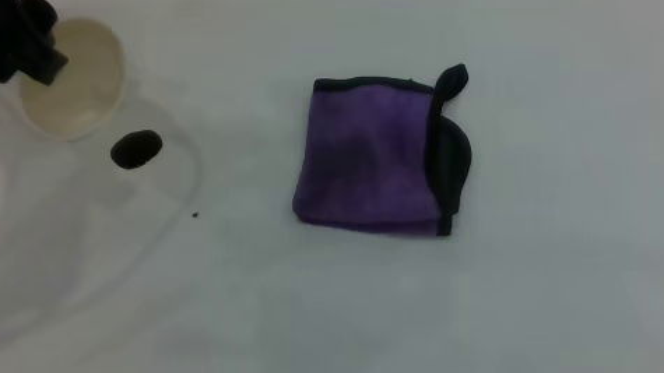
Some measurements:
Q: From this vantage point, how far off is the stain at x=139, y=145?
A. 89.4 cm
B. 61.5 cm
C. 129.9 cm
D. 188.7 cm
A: B. 61.5 cm
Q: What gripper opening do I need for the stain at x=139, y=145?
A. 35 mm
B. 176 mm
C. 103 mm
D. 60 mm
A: A. 35 mm
